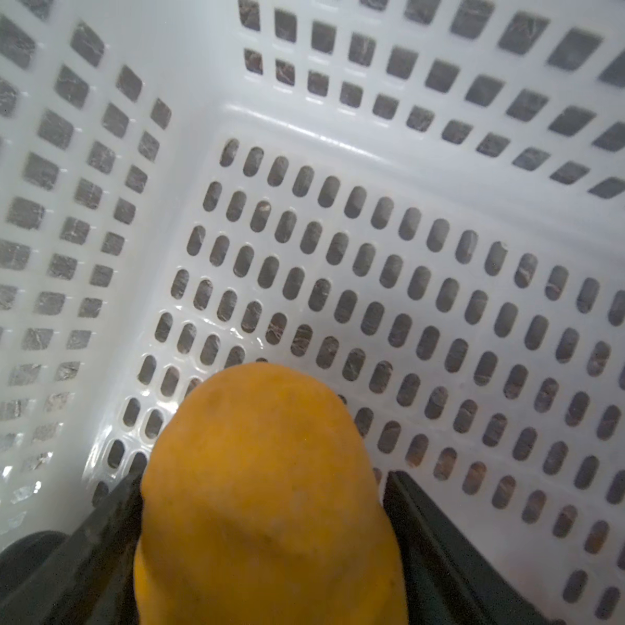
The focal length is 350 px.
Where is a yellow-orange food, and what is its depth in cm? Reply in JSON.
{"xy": [270, 543], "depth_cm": 6.4}
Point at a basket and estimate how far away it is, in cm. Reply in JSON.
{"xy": [450, 204], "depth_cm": 11.5}
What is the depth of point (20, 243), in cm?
8.8
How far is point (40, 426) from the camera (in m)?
0.114
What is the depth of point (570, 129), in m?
0.084
